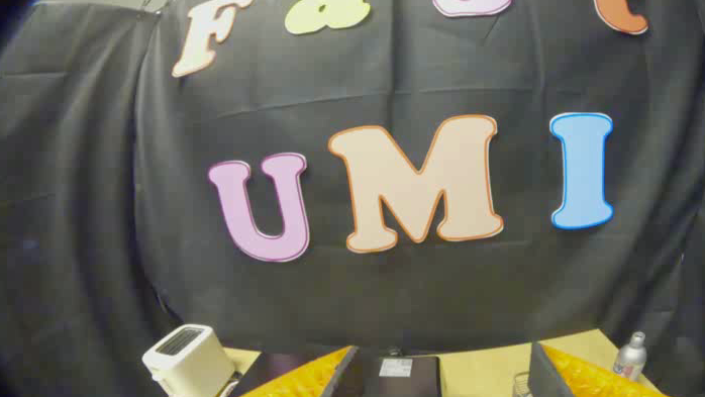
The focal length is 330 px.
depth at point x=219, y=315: 934 mm
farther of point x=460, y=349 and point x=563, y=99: Point x=460, y=349
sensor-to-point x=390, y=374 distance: 449 mm
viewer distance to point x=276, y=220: 831 mm
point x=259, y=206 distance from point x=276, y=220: 63 mm
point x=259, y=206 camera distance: 837 mm
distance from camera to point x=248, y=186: 836 mm
